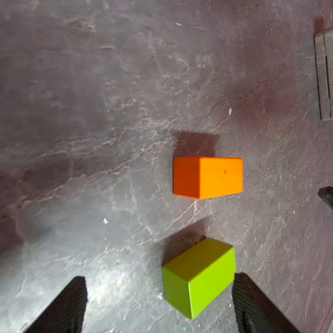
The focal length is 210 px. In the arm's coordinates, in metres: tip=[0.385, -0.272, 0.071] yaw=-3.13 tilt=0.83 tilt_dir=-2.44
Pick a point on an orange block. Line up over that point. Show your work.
Orange block: pixel (208, 177)
Where the gripper would land: (104, 249)
Error right in the image ≈ 0.070 m
Error up in the image ≈ 0.043 m
Image right, in the arm's axes = (cos(yaw), sin(yaw)) = (cos(-3.13), sin(-3.13)) = (-1.000, -0.012)
Image up, in the arm's axes = (-sin(yaw), cos(yaw)) = (0.012, -1.000)
Move = error right · image right + error up · image up = 0.070 · (-1.000, -0.012) + 0.043 · (0.012, -1.000) = (-0.069, -0.044) m
Target = tip + move = (0.385, -0.272) + (-0.069, -0.044) = (0.316, -0.316) m
Distance to move = √((-0.069)² + (-0.044)²) = 0.082 m
Lined up before moving (within 0.02 m)? 0.082 ≥ 0.02, so no
